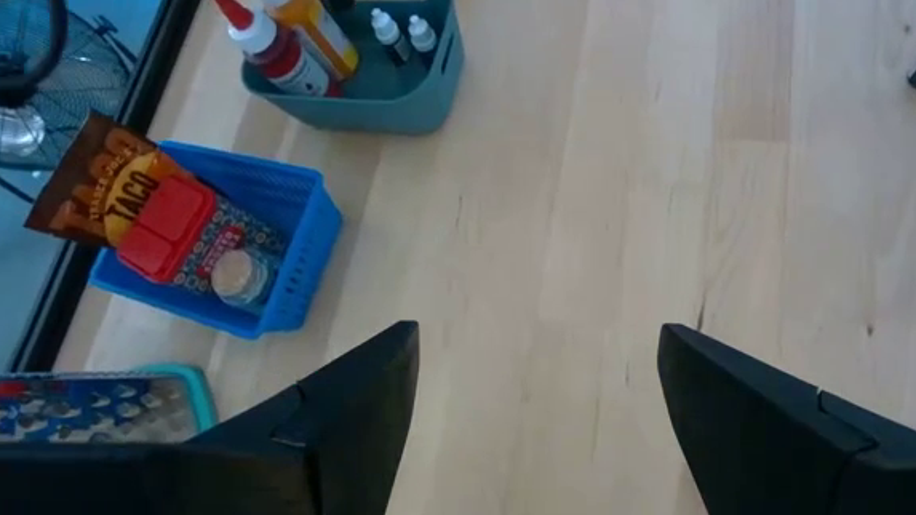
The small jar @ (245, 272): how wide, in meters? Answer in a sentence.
Measured across, the small jar @ (245, 272) comes to 0.037 m.
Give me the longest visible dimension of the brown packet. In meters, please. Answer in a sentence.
The estimate for the length of the brown packet is 0.074 m.
